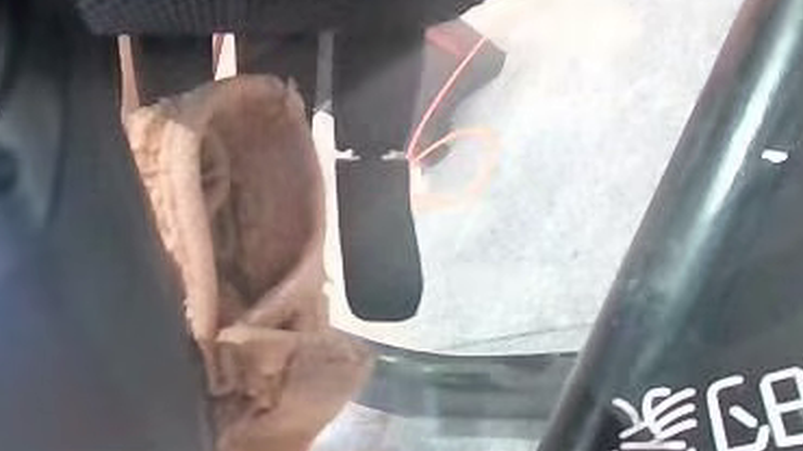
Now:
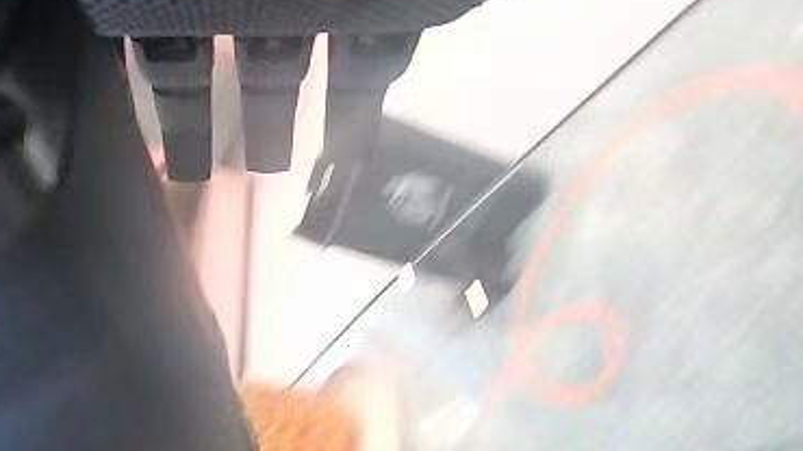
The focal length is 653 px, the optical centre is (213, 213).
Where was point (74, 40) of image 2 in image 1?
on the gripper
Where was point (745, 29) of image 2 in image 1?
out of view
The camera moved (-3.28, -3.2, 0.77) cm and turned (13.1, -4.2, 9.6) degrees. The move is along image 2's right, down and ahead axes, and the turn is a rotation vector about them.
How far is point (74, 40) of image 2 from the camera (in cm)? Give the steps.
Match in image 1: it moves with the camera, so can't triangulate
Depth ≈ 6.2 cm
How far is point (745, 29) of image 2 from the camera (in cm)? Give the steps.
Match in image 1: out of view, so can't triangulate
Depth ≈ 27.9 cm
